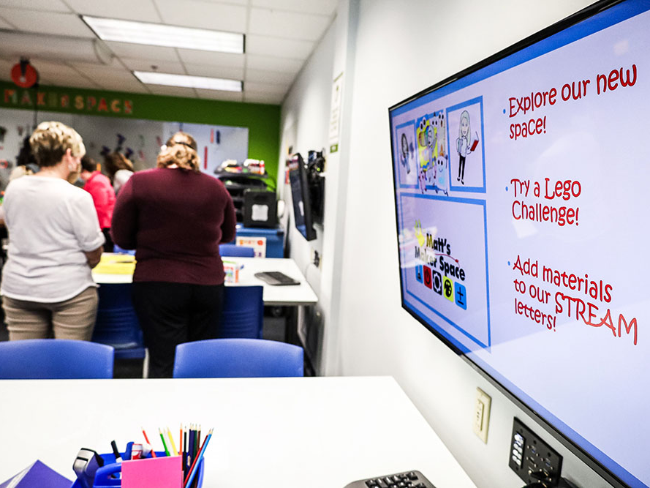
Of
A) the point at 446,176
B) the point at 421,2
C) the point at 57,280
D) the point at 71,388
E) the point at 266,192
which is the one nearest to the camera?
the point at 446,176

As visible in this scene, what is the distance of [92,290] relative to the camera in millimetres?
2285

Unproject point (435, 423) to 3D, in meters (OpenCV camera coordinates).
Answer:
(0.36, 0.58, 1.50)

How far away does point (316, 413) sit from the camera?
1432 mm

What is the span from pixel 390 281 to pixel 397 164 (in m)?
0.60

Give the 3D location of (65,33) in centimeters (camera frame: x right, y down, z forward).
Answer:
(-240, -195, 437)

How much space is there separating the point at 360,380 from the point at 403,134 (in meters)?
0.87

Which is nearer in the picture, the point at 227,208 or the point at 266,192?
the point at 227,208

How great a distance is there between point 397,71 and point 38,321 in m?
1.98

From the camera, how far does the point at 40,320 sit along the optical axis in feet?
7.22

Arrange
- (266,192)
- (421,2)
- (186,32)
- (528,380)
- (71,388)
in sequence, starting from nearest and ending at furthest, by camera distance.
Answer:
(528,380), (71,388), (421,2), (186,32), (266,192)

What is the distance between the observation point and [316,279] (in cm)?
349

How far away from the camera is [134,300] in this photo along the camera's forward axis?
7.52 ft

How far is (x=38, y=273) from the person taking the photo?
6.88 ft

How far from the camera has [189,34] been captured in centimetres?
419

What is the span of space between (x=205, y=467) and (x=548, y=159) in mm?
1026

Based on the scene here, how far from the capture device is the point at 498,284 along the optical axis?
0.99 meters

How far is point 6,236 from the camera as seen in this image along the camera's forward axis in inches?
176

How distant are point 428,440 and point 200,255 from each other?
1411mm

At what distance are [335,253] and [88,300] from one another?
1.32 m

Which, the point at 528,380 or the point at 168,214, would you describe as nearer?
the point at 528,380

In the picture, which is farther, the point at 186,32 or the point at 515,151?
the point at 186,32

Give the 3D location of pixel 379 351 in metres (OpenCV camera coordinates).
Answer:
(0.24, 0.48, 2.10)
